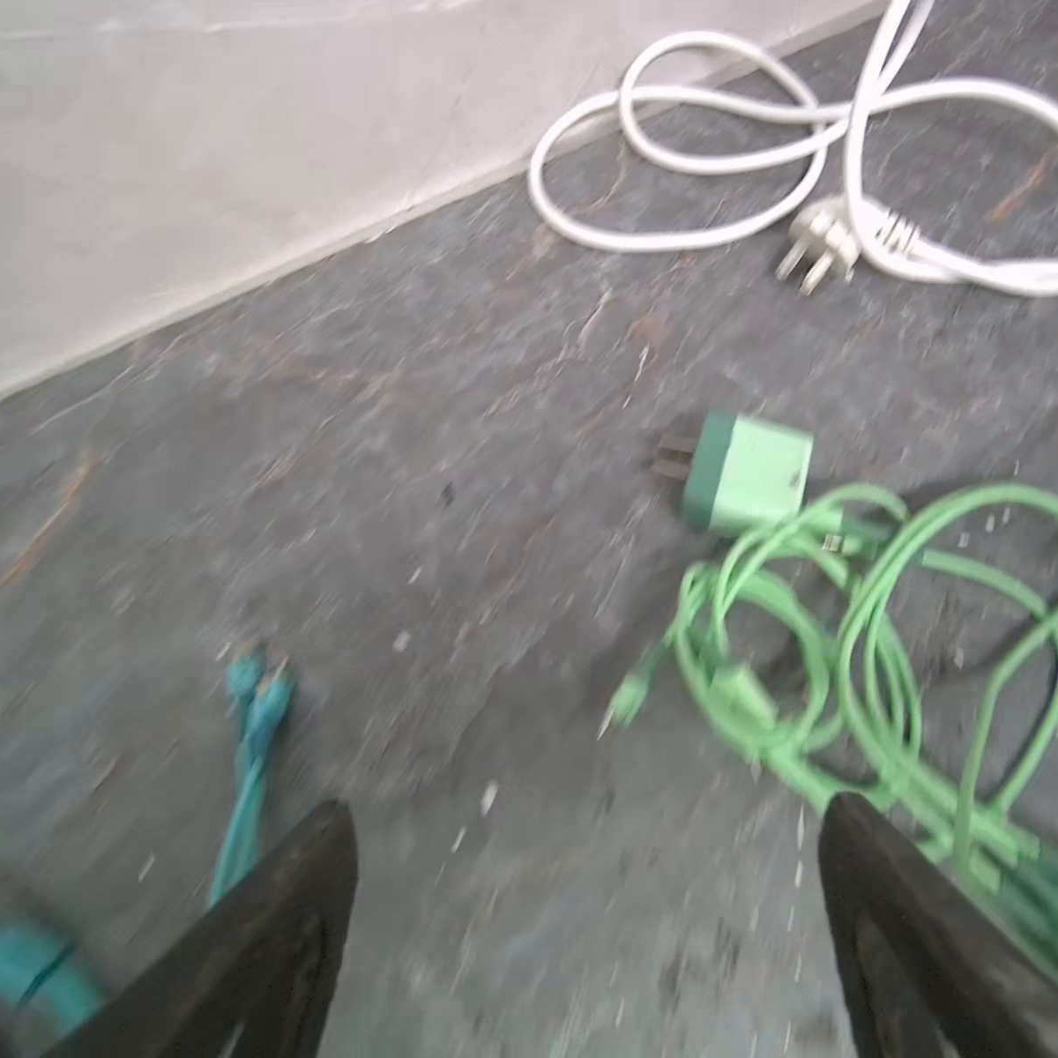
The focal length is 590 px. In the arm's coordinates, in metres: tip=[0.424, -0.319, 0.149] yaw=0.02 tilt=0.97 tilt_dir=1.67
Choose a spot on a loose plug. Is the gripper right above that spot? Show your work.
Loose plug: at (751, 473)
Where the gripper would land: (629, 843)
Offset right in the picture ≈ 0.055 m
Offset up in the picture ≈ 0.120 m
Picture right, in the arm's axes = (cos(yaw), sin(yaw)) = (cos(0.02), sin(0.02)) = (1.000, 0.020)
Picture up, in the arm's axes = (-sin(yaw), cos(yaw)) = (-0.020, 1.000)
Move = offset right · picture right + offset up · picture up = 0.055 · (1.000, 0.020) + 0.120 · (-0.020, 1.000) = (0.053, 0.121) m
Goal = tip + move = (0.424, -0.319) + (0.053, 0.121) = (0.477, -0.198) m
Length of the move = √(0.053² + 0.121²) = 0.132 m
Lined up (within 0.02 m)? 0.132 ≥ 0.02, so no
